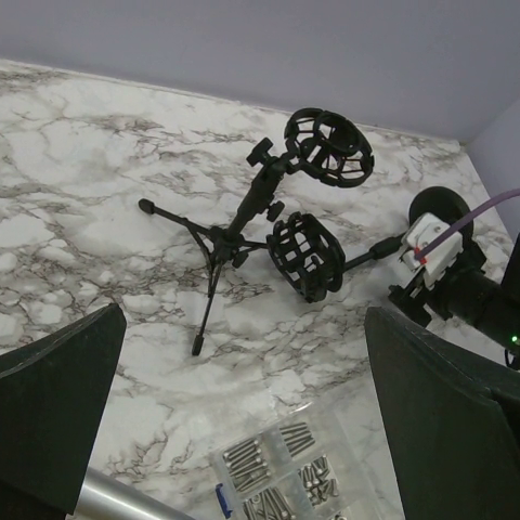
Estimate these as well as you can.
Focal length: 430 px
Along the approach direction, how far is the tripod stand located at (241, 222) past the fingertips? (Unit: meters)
Looks like 0.227 meters.
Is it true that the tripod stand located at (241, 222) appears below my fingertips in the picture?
No.
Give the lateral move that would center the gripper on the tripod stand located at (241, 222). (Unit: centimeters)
Should be 1.8 centimeters left.
